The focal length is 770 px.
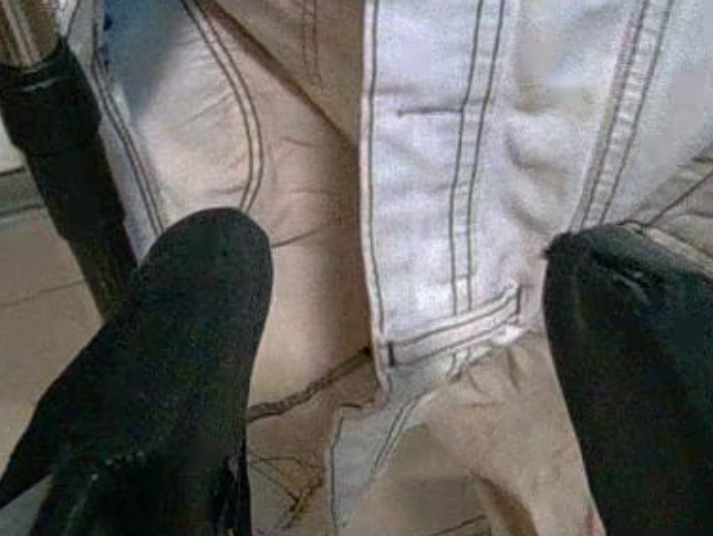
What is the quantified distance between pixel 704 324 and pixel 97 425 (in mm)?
55

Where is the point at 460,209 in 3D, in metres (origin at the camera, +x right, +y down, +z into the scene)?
(0.026, -0.015, 0.189)

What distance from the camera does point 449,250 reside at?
19.4 cm

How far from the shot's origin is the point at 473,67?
16.8 cm

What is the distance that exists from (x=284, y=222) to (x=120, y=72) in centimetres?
10.1

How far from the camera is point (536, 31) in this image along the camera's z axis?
16.4cm

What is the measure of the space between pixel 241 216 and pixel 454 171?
9.1 cm

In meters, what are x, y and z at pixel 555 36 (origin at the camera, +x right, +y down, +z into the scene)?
(0.044, -0.051, 0.165)

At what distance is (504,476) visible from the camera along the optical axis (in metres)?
0.385

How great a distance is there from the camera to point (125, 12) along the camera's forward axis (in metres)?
0.331

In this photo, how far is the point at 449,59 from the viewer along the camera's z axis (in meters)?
0.166

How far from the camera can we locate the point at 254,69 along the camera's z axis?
0.343 meters

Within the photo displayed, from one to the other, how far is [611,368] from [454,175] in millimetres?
106

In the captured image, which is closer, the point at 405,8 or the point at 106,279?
the point at 405,8

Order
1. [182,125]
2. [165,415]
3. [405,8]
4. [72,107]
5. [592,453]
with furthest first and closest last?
[182,125] > [72,107] > [405,8] > [592,453] > [165,415]

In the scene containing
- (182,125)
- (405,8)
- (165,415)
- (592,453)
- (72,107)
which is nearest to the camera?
(165,415)

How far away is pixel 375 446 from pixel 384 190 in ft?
0.438

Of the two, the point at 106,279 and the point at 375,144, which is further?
the point at 106,279

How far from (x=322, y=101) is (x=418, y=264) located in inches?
5.73

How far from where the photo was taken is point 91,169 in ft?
0.822

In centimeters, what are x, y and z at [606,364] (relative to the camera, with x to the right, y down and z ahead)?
(2.7, 1.0, 8.4)

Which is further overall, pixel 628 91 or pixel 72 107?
pixel 72 107

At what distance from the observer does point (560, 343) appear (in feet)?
0.329
